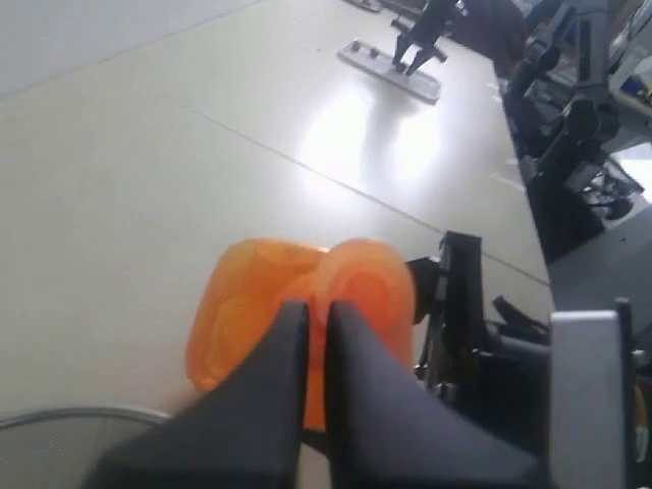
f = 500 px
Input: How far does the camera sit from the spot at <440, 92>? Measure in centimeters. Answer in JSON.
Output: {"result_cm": 110.7}
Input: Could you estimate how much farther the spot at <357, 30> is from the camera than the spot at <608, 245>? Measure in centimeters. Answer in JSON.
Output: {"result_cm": 18.7}
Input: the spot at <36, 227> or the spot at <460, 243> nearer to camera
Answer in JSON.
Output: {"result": "spot at <460, 243>"}
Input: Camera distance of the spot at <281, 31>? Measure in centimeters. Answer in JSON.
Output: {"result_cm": 105.0}
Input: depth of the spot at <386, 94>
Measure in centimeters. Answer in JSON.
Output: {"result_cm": 98.4}
